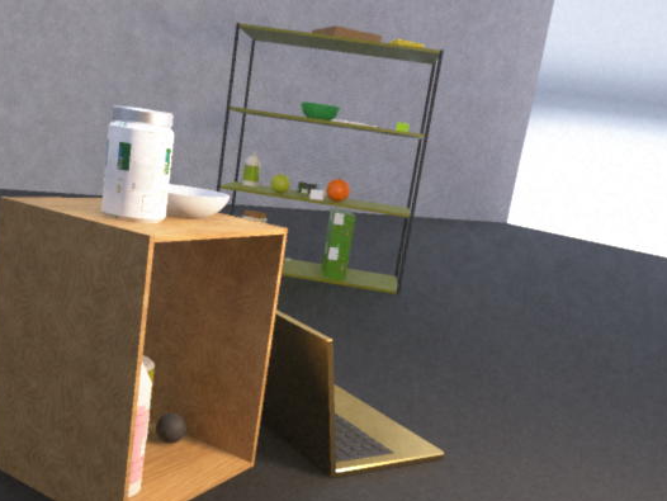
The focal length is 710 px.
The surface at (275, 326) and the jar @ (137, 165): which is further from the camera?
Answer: the surface at (275, 326)
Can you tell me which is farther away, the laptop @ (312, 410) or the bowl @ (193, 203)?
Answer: the laptop
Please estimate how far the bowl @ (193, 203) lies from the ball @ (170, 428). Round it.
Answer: about 0.31 m
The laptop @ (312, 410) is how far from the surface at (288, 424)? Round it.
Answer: about 0.08 m
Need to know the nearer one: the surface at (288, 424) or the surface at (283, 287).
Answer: the surface at (288, 424)
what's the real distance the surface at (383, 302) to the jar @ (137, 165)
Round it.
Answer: about 1.42 m
